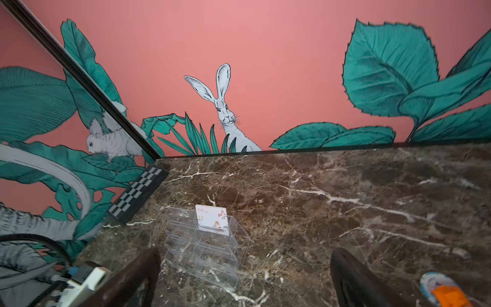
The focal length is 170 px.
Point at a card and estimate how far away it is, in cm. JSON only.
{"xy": [212, 215], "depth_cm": 36.9}
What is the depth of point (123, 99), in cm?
71.7
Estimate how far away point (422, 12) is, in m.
0.289
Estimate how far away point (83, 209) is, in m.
0.678
